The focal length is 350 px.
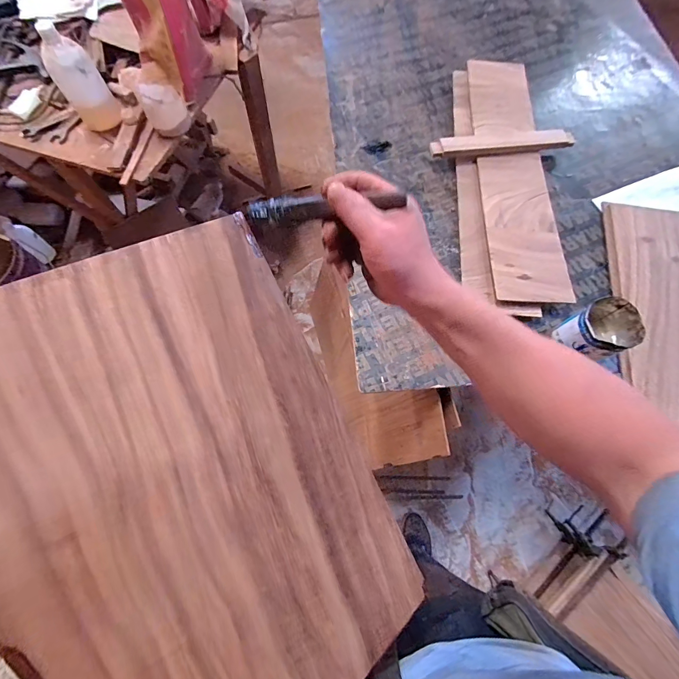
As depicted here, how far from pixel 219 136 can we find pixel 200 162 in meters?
0.247

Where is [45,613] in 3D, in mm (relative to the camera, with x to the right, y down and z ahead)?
(-204, 190, 243)

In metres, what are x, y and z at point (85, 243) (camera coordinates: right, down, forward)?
(-1.043, -0.394, 1.446)

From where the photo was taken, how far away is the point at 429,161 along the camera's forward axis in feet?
2.524

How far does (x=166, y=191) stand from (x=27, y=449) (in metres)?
1.592

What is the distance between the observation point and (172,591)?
0.909 feet

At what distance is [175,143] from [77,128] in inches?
9.61

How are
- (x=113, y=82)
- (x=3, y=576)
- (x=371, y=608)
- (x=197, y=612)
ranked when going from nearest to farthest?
(x=3, y=576) < (x=197, y=612) < (x=371, y=608) < (x=113, y=82)

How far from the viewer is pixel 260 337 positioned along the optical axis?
12.99 inches

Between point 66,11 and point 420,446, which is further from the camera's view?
point 66,11

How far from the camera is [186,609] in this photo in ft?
0.916

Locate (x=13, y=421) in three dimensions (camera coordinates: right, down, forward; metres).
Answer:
(-0.225, 0.057, 0.244)

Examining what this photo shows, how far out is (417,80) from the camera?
0.865 metres

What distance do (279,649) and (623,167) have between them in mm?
1039

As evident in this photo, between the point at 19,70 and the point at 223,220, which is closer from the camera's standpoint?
the point at 223,220

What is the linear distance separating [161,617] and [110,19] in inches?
54.50

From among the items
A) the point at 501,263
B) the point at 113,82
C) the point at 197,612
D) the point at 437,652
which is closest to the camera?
the point at 197,612

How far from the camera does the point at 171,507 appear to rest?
0.281m

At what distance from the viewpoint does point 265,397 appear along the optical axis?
0.327 meters

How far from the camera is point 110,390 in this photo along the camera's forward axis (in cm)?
27.2

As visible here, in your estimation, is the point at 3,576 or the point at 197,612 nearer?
the point at 3,576

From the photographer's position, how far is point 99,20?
956 mm

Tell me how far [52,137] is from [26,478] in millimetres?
1007
